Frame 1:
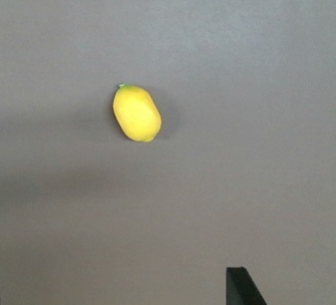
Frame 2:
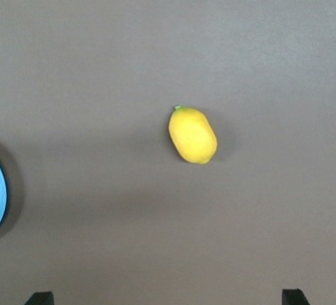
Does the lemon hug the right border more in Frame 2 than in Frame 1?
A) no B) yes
B) yes
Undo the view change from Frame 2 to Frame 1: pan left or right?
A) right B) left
B) left
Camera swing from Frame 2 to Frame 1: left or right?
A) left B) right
B) right
